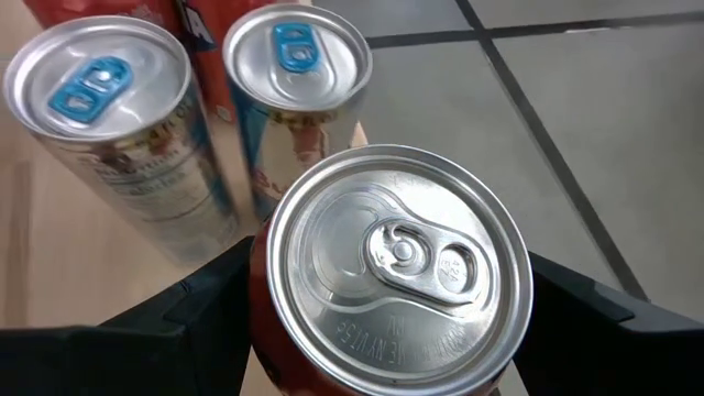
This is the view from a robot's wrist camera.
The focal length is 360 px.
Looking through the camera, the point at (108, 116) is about 11 cm away.
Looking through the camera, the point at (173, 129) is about 12 cm away.
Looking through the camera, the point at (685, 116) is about 166 cm away.
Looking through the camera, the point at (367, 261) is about 7 cm away.
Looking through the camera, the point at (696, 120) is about 166 cm away.
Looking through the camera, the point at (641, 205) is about 140 cm away.
